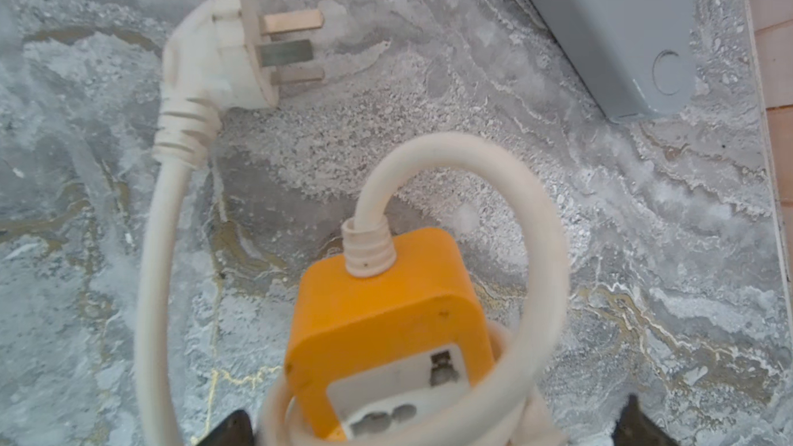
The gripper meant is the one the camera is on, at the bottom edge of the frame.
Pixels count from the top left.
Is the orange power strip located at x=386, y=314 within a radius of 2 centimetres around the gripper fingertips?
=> no
